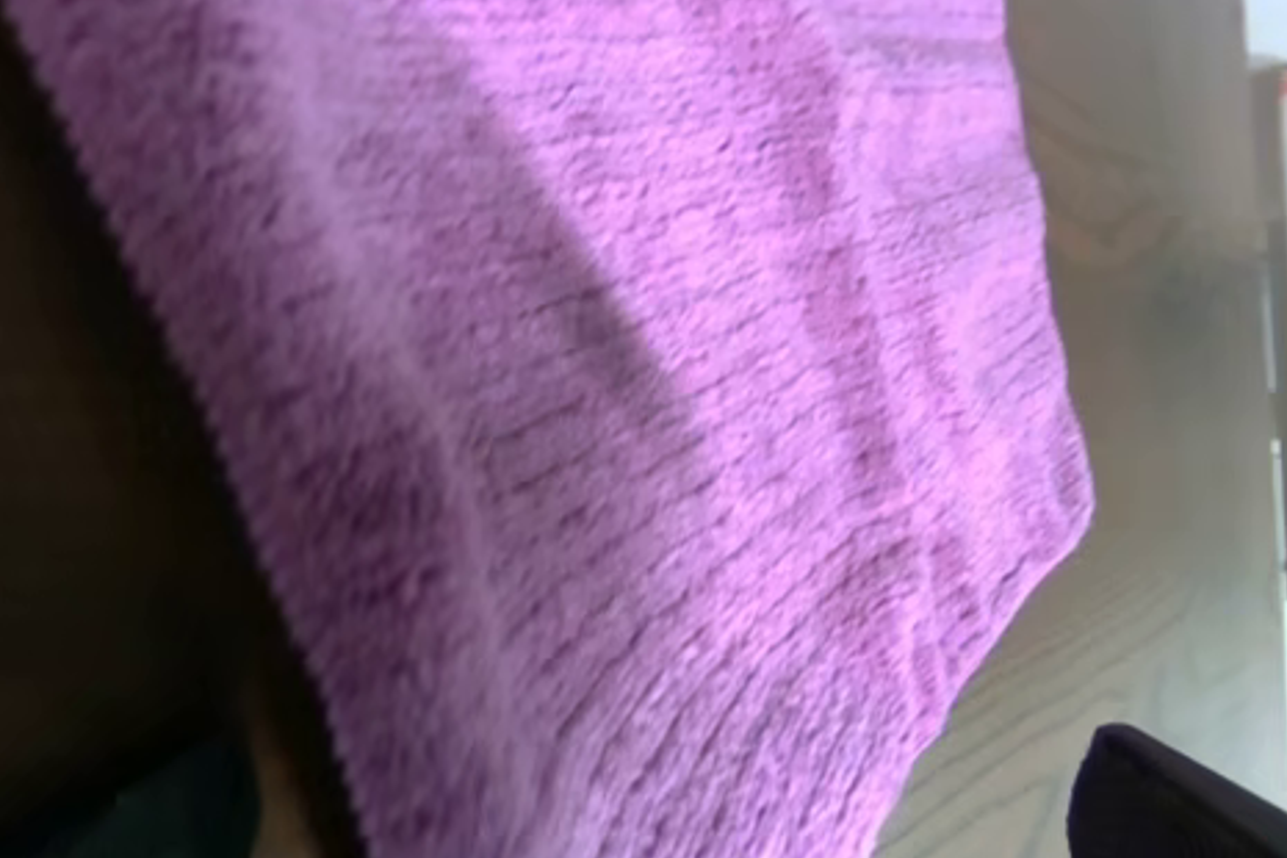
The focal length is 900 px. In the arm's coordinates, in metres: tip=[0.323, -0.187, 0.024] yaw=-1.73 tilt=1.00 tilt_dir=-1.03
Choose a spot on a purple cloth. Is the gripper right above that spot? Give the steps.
Purple cloth: pixel (577, 214)
Going straight down, the gripper lands at: (471, 731)
Error right in the picture ≈ 0.021 m
Error up in the picture ≈ 0.076 m
Picture right, in the arm's axes = (cos(yaw), sin(yaw)) = (cos(-1.73), sin(-1.73)) = (-0.159, -0.987)
Picture up, in the arm's axes = (-sin(yaw), cos(yaw)) = (0.987, -0.159)
Move = error right × picture right + error up × picture up = 0.021 × (-0.159, -0.987) + 0.076 × (0.987, -0.159) = (0.072, -0.033) m
Target = tip + move = (0.323, -0.187) + (0.072, -0.033) = (0.395, -0.220) m
Distance to move = √(0.072² + (-0.033)²) = 0.079 m
Lined up (within 0.02 m)? 0.079 ≥ 0.02, so no
